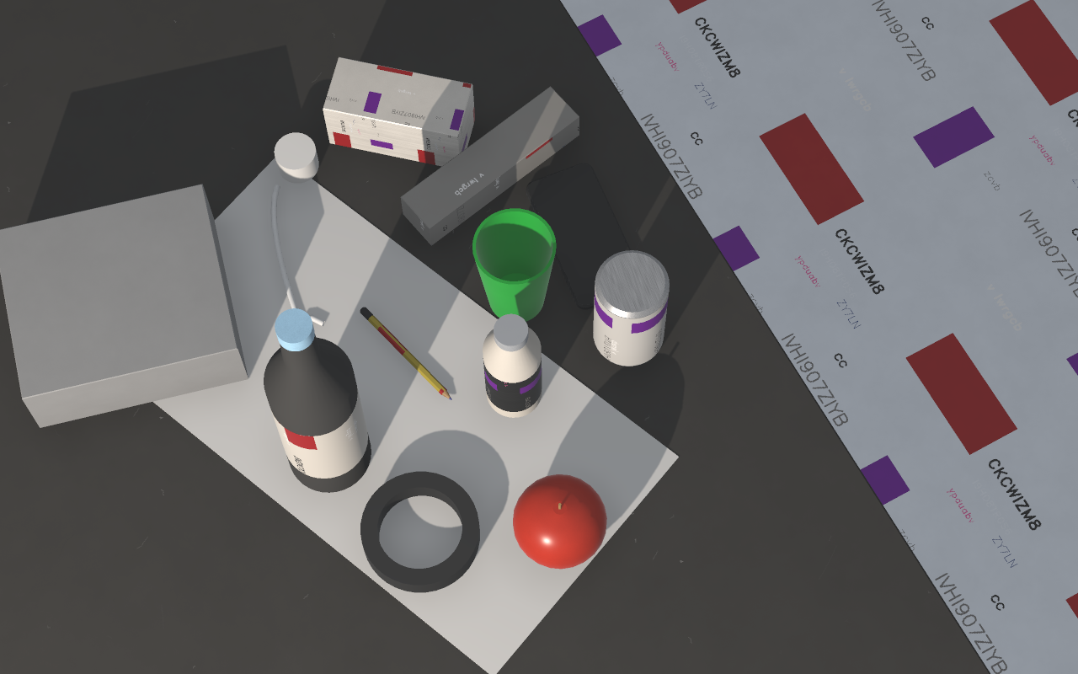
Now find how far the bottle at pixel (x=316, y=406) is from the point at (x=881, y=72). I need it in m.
1.41
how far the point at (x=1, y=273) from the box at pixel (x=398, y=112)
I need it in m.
0.39
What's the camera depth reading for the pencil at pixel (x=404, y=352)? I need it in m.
2.07
